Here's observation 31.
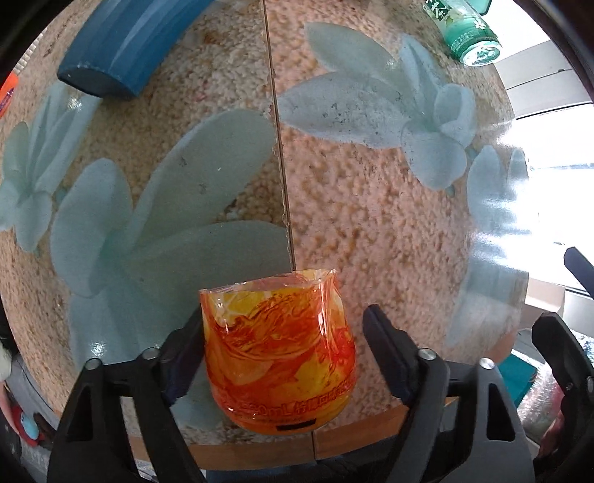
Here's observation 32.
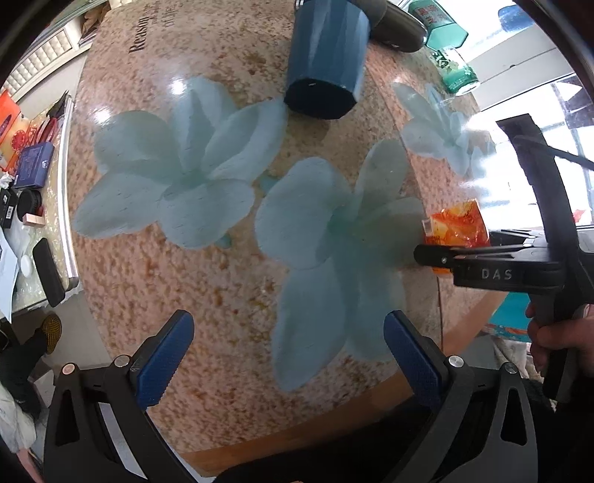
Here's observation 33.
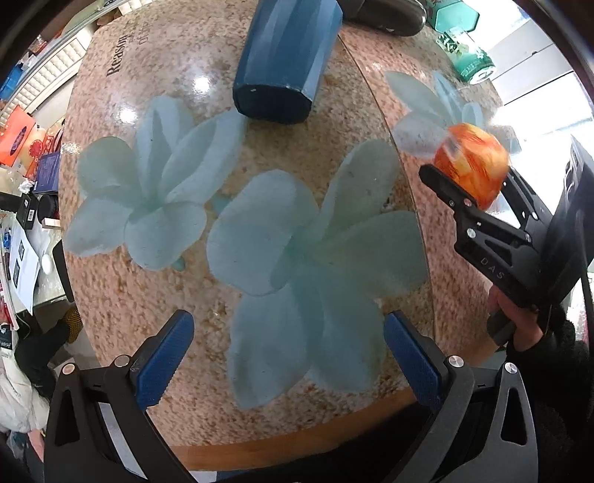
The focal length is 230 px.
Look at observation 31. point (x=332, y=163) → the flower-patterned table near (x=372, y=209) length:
33 millimetres
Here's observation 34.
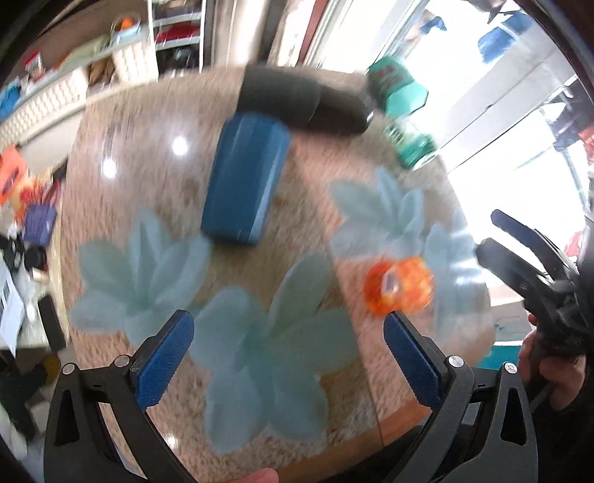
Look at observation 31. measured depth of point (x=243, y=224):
111 millimetres
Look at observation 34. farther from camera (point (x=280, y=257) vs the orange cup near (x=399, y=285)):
point (x=280, y=257)
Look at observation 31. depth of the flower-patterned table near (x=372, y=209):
119 millimetres
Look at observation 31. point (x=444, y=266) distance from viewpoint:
132 millimetres
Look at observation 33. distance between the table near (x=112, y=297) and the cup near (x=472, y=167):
300 millimetres
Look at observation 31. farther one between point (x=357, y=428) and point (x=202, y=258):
point (x=357, y=428)
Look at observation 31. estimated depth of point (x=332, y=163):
113 millimetres
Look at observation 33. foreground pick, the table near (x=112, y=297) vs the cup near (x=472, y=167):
the cup
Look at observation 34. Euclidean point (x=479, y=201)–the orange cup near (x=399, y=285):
708 millimetres
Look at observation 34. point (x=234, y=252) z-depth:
227 millimetres
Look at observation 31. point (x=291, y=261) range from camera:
117 millimetres
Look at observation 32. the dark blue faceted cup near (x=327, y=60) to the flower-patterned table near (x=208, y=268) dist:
173 millimetres
